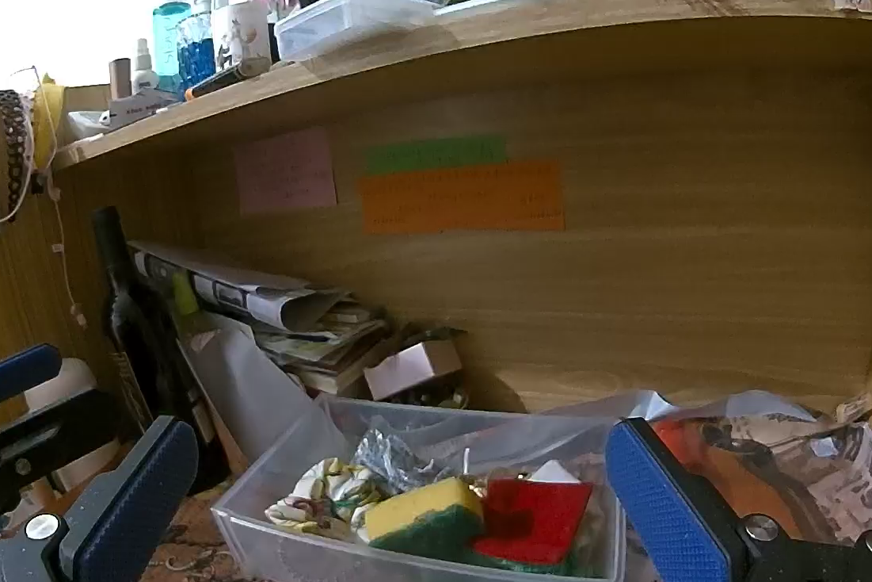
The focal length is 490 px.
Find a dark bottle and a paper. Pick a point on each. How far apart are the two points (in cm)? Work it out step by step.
Dark bottle: at (155, 376), depth ≈ 40.7 cm
Paper: at (493, 197), depth ≈ 43.5 cm
Gap in the image plane ≈ 35.1 cm
Depth gap = 43.5 - 40.7 = 2.8 cm
Total distance = sqrt(gap in the image plane^2 + depth gap^2) = sqrt(35.1^2 + 2.8^2) = 35.2 cm
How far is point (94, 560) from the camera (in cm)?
6.1
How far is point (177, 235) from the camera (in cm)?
58.6
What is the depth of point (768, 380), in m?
0.353
